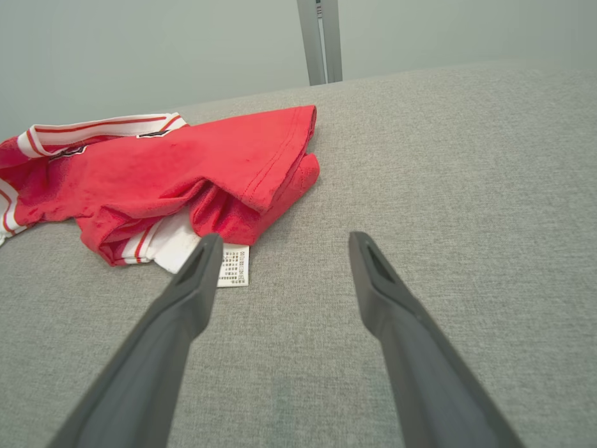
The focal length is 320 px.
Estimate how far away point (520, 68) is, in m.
0.341
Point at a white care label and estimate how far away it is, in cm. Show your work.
Position in the image: (235, 251)
Endpoints: (232, 286), (233, 244)
Size in pixels = sqrt((233 - 232)^2 + (286 - 244)^2) = 42 px
Actual size: about 2.7 cm
Depth = focal length * actual size / size in pixels = 320 * 2.7 / 42 = 20.6 cm
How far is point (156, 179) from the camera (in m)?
0.257
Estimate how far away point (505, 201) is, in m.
0.206
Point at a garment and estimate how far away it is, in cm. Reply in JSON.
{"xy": [116, 171], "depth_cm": 27.5}
